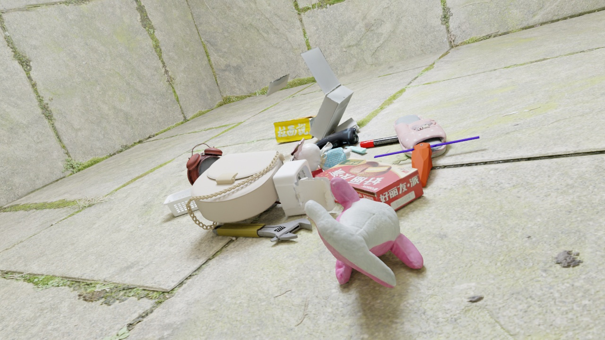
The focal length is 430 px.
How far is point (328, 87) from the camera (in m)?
1.431
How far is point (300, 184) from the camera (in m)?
0.901
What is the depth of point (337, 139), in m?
1.336
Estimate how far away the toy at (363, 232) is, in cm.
65.5
